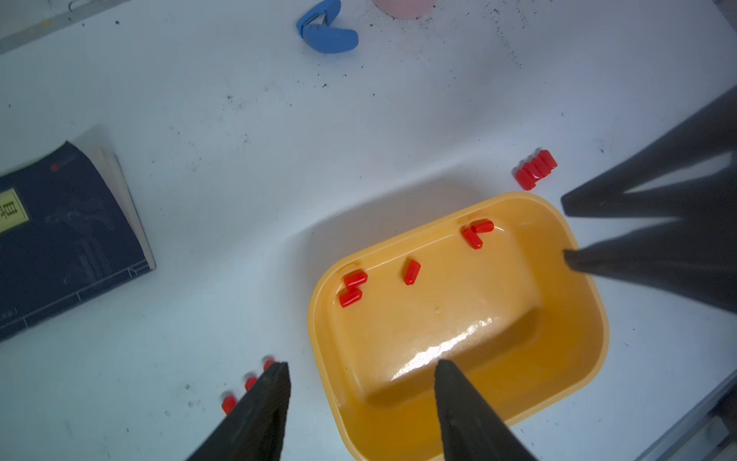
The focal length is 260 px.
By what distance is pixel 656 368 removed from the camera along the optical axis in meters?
0.288

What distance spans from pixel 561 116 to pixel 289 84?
0.336m

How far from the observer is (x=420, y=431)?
235 millimetres

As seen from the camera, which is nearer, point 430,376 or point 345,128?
point 430,376

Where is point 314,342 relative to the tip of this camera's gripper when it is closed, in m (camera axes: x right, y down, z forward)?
(-0.040, 0.035, 0.111)

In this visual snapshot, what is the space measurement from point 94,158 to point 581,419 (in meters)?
0.563

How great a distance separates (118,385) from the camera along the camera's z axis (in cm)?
24.8

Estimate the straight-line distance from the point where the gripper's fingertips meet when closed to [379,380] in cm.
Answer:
19.2

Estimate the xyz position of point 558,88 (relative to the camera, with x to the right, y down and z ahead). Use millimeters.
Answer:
(247, -165, 327)

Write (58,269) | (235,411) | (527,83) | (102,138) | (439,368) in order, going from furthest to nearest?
(527,83)
(102,138)
(58,269)
(439,368)
(235,411)

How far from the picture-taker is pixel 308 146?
0.293 meters

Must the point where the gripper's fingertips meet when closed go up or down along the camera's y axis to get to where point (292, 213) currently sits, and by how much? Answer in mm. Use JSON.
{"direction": "up", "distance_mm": 65}

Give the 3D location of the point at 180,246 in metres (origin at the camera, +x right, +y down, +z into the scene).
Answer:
(-0.191, 0.019, 0.268)

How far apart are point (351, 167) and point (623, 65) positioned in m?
0.385

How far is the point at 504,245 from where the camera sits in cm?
29.1

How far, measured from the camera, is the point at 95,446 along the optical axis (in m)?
0.240

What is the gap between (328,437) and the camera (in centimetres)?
25.4

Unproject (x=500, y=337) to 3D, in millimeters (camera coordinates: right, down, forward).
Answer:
(146, 110, 276)

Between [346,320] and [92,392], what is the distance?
249 mm

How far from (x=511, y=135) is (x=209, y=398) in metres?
0.424

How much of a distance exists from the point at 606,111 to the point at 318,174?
37.1 cm

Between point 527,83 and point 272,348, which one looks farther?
point 527,83

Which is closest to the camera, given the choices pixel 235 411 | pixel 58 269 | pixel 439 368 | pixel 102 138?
pixel 235 411

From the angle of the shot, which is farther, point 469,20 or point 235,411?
point 469,20

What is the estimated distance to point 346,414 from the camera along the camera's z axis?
0.212 metres

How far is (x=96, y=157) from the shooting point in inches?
10.10

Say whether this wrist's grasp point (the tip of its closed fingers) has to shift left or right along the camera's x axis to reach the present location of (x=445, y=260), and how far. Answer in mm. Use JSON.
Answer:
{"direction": "right", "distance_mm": 88}
